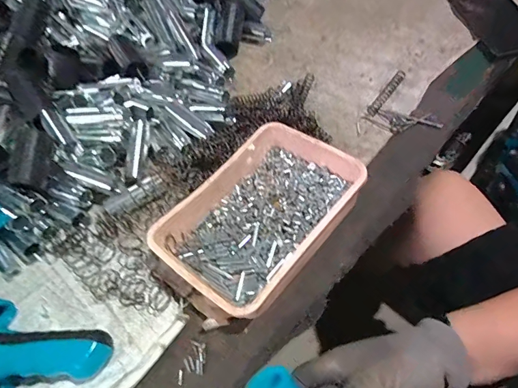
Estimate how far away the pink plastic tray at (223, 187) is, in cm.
39.1
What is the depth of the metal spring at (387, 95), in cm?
48.3
